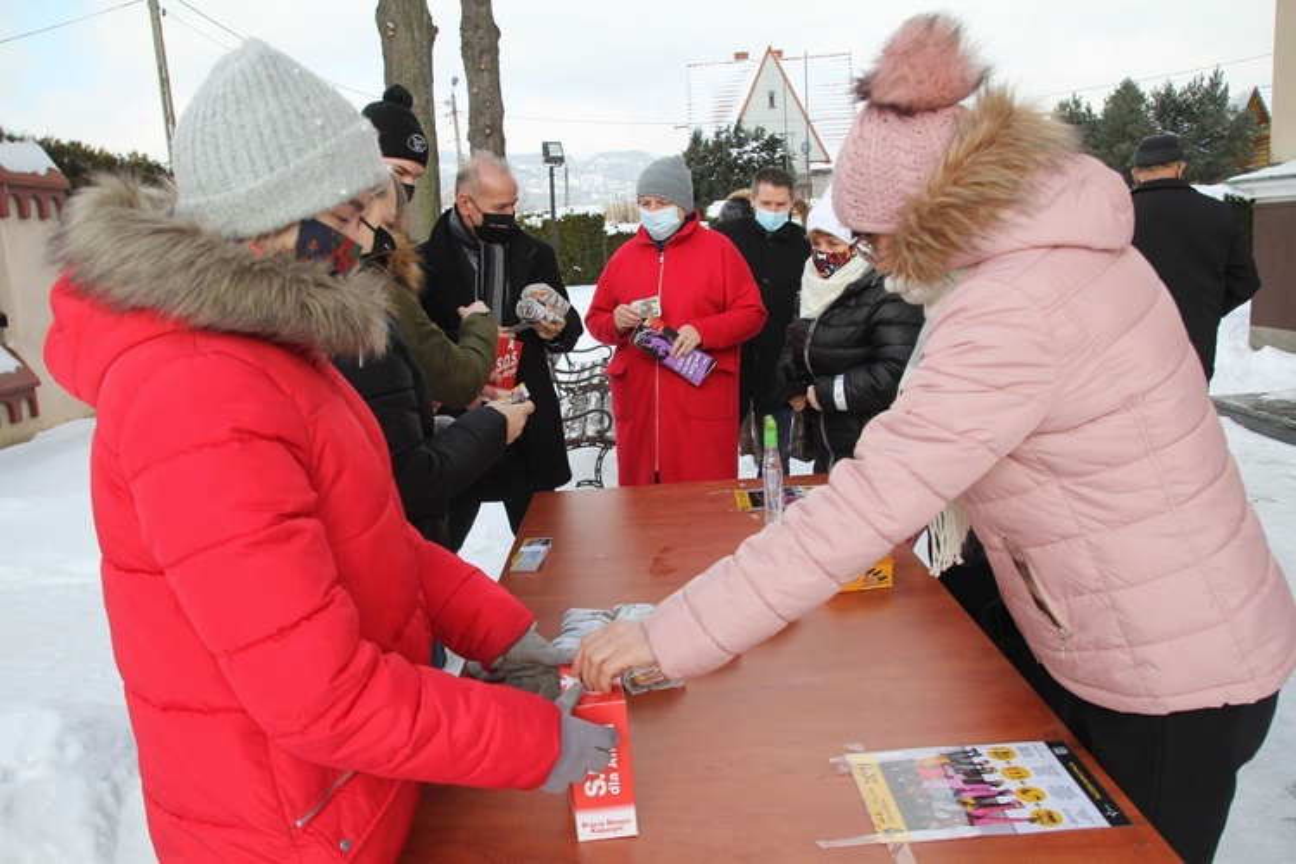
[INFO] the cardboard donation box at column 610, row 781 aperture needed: 0.08 m
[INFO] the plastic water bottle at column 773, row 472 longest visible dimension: 0.23 m
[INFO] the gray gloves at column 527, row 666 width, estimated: 0.10 m
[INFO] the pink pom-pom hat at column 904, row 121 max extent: 0.32 m
